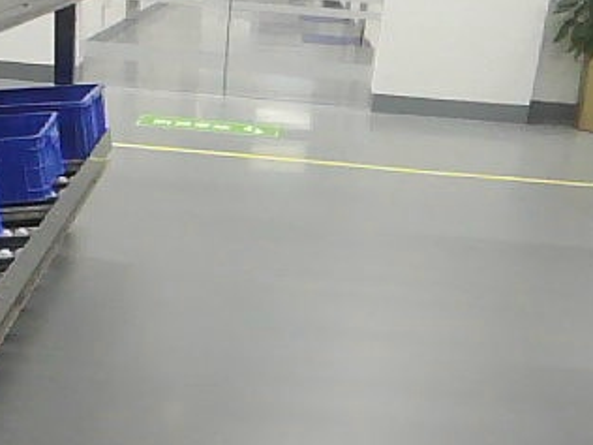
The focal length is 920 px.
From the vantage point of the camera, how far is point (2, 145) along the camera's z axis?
7.159ft

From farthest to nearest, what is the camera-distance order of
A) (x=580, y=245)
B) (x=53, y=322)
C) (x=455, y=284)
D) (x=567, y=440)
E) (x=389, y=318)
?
(x=580, y=245) → (x=455, y=284) → (x=389, y=318) → (x=53, y=322) → (x=567, y=440)

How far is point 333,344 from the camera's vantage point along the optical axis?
243.0cm

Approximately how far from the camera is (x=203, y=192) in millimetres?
3711

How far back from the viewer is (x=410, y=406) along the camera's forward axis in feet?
7.04

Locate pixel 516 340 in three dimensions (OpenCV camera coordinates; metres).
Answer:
(0.605, 0.327, 2.584)

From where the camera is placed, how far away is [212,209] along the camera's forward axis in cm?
351.7

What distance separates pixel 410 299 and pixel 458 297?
164 millimetres

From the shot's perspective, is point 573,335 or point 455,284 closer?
point 573,335

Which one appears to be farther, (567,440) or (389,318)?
(389,318)

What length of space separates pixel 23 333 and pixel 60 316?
0.15 meters

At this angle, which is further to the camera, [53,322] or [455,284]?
[455,284]

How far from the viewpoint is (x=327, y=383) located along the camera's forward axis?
2207 millimetres

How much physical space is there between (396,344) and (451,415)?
14.80 inches

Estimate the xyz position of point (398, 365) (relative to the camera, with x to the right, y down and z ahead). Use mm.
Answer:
(261, 363, 2355)

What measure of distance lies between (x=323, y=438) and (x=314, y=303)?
0.77 m

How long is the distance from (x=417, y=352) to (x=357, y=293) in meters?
0.40

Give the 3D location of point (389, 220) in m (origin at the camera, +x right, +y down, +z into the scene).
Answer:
(0.356, -0.005, 3.569)

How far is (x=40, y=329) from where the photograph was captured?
7.644ft

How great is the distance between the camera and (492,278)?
10.016ft

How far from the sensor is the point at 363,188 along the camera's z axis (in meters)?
4.01

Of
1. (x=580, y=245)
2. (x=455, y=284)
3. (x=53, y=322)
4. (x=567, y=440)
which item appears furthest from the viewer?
(x=580, y=245)

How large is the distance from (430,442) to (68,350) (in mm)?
893
